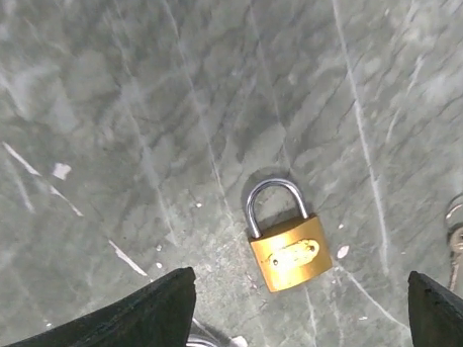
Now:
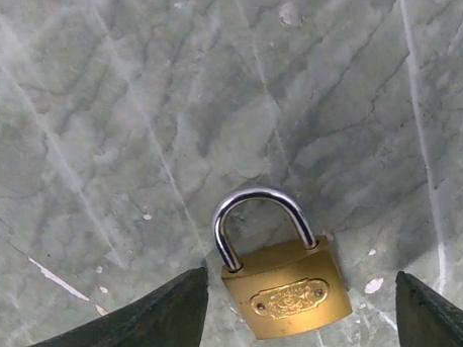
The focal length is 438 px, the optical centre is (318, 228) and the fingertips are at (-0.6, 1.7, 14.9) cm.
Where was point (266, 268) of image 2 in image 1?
[279, 233]
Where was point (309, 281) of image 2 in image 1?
[306, 241]
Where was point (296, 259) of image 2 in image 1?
[298, 225]
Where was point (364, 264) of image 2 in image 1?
[336, 235]
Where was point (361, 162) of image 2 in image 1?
[332, 164]
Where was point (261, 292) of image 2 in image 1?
[275, 251]
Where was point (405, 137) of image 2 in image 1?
[356, 147]
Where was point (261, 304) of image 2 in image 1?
[276, 259]
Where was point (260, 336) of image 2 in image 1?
[273, 289]
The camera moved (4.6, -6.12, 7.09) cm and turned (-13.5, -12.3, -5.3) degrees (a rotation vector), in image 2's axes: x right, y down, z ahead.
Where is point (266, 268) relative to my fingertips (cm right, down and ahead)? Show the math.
Same point in image 1: (279, 233)
Lens distortion: small
With the camera's turn undone = (279, 233) rotated by (13.5, 12.3, 5.3) degrees = (379, 128)
Parallax in y = 128 - 268 = -140 px
Pixels from centre = 128 - 228 = -100 px
Depth = (focal length * move down - pixels from centre * move ahead) / parallax = (438 * (-6.12) - (-100) * 7.09) / (-140) = (-2680.56 - (-709)) / (-140) = -1971.56 / (-140) = 14.1 cm
Right of the camera = (x - centre x) * depth / focal length = (266 - 318) * 14.1 / 438 = -1.7 cm
Down from the camera = (y - centre y) * depth / focal length = (268 - 228) * 14.1 / 438 = 1.3 cm
From the fingertips = (right, down, depth) - fingertips = (-1.7, 1.3, 14.1) - (-0.6, 1.7, 14.9) = (-1.1, -0.4, -0.8) cm
Is that point where the fingertips would close? yes
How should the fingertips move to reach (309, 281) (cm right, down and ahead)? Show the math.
Same point in image 1: (306, 241)
Lens distortion: small
With the camera's turn undone = (306, 241) rotated by (13.5, 12.3, 5.3) degrees = (406, 139)
Parallax in y = 139 - 281 = -142 px
Pixels from centre = 139 - 228 = -89 px
Depth = (focal length * move down - pixels from centre * move ahead) / parallax = (438 * (-6.12) - (-89) * 7.09) / (-142) = (-2680.56 - (-631.01)) / (-142) = -2049.55 / (-142) = 14.4 cm
Right of the camera = (x - centre x) * depth / focal length = (309 - 318) * 14.4 / 438 = -0.3 cm
Down from the camera = (y - centre y) * depth / focal length = (281 - 228) * 14.4 / 438 = 1.7 cm
From the fingertips = (right, down, depth) - fingertips = (-0.3, 1.7, 14.4) - (-0.6, 1.7, 14.9) = (0.3, 0.0, -0.5) cm
Is that point where the fingertips would close? yes
